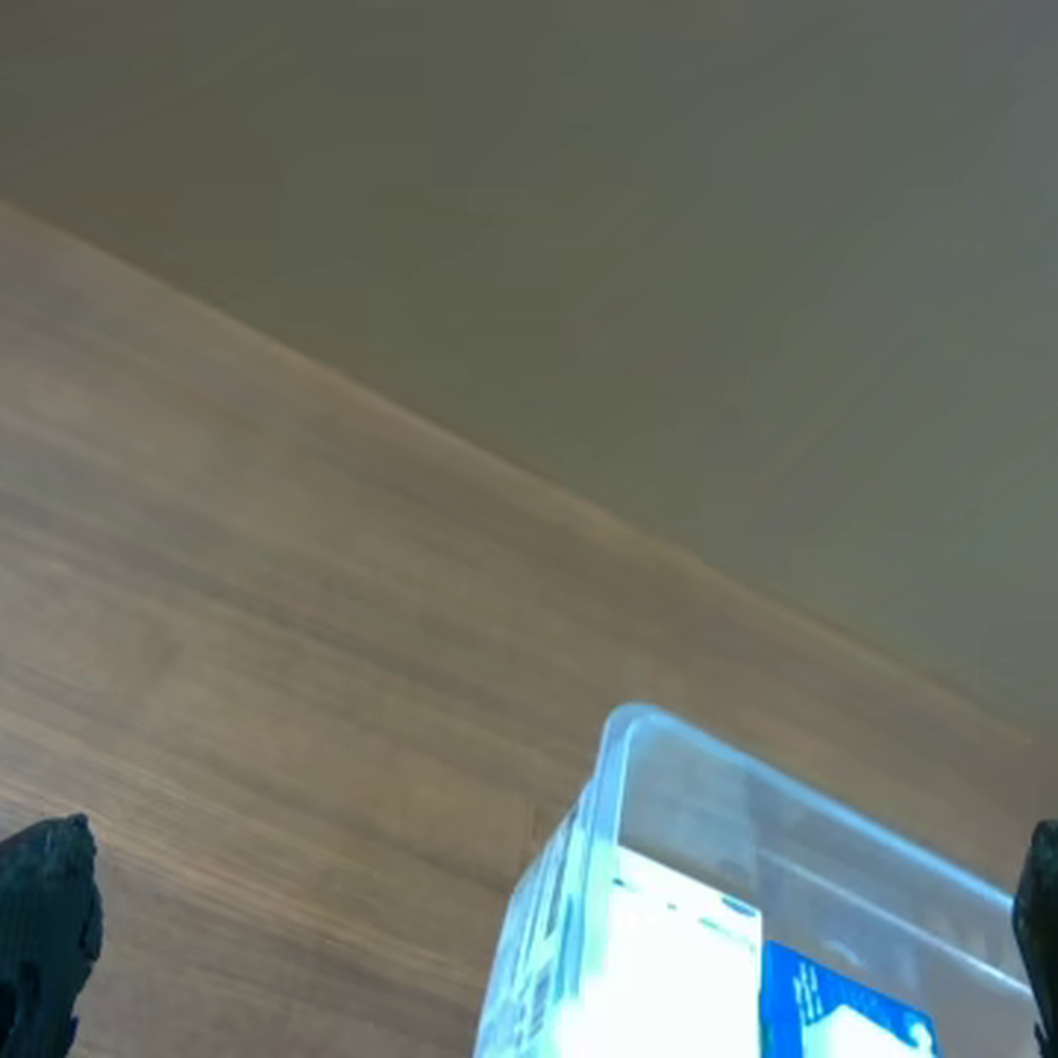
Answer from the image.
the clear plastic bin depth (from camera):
367 mm
